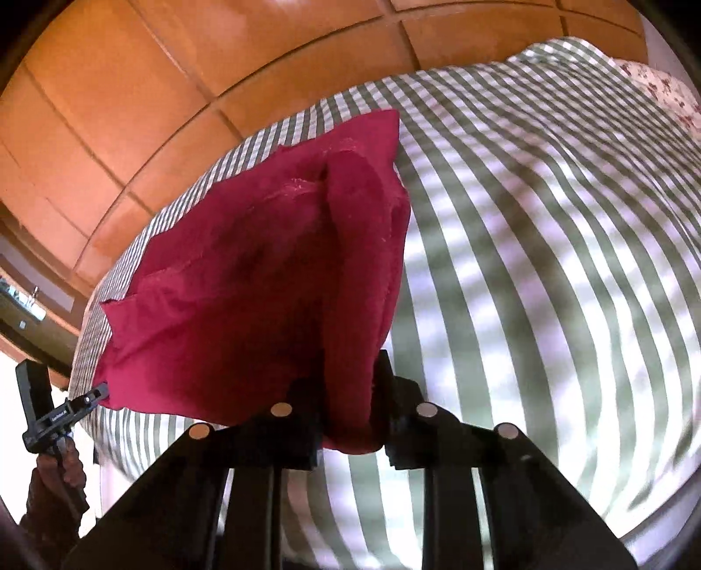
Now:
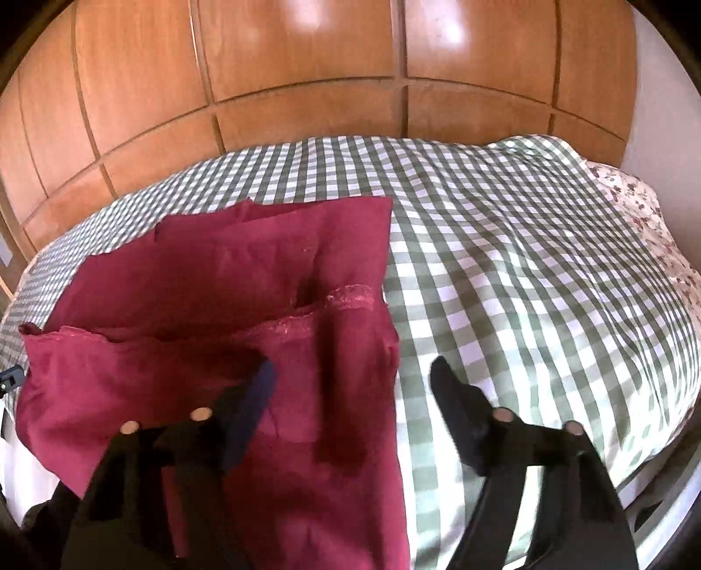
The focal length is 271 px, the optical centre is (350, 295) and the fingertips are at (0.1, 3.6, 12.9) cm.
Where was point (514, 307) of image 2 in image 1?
[576, 227]
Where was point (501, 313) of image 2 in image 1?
[562, 237]
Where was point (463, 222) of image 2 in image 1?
[500, 140]
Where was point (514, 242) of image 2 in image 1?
[562, 152]
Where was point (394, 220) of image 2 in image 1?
[421, 153]
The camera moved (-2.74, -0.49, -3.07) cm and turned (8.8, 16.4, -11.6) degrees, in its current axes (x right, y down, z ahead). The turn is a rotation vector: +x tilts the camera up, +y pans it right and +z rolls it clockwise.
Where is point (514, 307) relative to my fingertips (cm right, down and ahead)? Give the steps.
Match in image 1: (576, 227)
Lens distortion: too large to triangulate
Estimated depth ≈ 18.6 cm
Right of the camera ≈ 13.0 cm
Down from the camera ≈ 0.9 cm
From the fingertips = (right, down, depth) - fingertips = (13.0, 0.9, 18.6) - (0.1, 3.6, 12.9) = (12.9, -2.7, 5.7) cm
Between the fingers? no
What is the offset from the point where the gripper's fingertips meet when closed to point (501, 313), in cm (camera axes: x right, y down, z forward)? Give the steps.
Match in image 1: (562, 237)
Lens distortion: too large to triangulate
Estimated depth ≈ 17.9 cm
Right of the camera ≈ 11.3 cm
Down from the camera ≈ 1.3 cm
From the fingertips = (right, down, depth) - fingertips = (11.3, 1.3, 17.9) - (0.1, 3.6, 12.9) = (11.2, -2.3, 5.0) cm
Between the fingers? no
